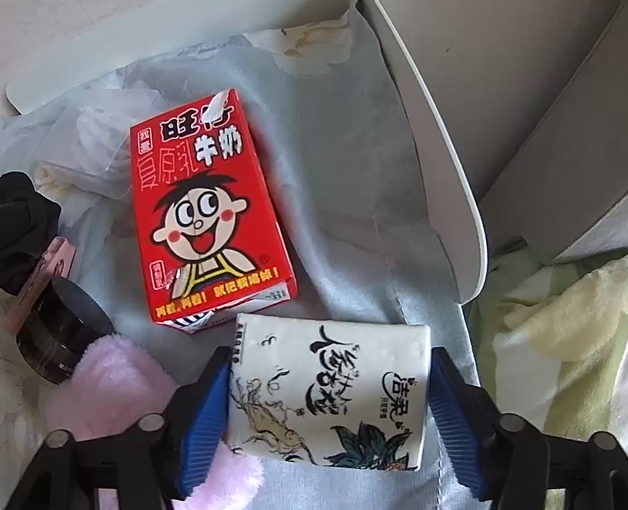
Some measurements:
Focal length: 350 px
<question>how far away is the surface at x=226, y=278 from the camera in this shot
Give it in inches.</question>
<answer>4.1 in.</answer>
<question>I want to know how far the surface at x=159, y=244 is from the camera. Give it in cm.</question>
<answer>11.0 cm.</answer>
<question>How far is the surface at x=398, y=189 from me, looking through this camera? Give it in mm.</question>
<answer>141 mm.</answer>
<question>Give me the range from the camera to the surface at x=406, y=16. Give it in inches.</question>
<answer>7.8 in.</answer>
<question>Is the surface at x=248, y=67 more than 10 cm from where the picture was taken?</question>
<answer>Yes.</answer>
